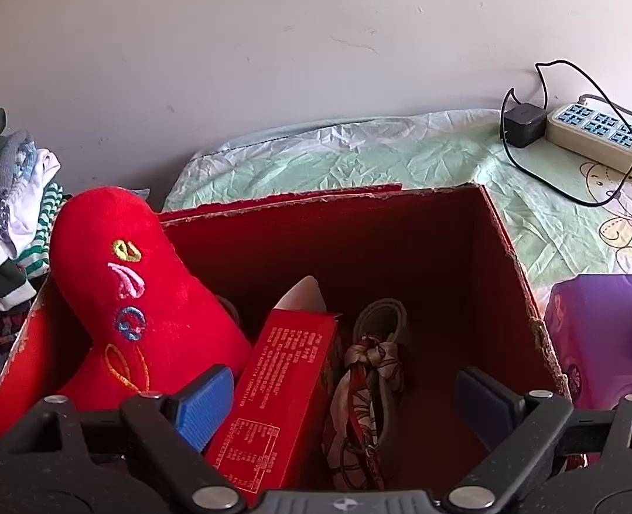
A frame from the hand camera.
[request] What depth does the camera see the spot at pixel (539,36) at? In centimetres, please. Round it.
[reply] Close to 49 centimetres.
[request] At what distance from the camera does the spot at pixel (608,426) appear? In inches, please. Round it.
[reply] Depth: 3 inches.
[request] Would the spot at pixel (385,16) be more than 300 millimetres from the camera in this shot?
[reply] Yes
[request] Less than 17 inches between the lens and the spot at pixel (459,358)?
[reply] Yes
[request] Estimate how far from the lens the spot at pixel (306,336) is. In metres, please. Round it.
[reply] Estimated at 0.24 metres.
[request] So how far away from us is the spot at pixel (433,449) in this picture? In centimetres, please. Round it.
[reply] The spot at pixel (433,449) sits about 26 centimetres away.
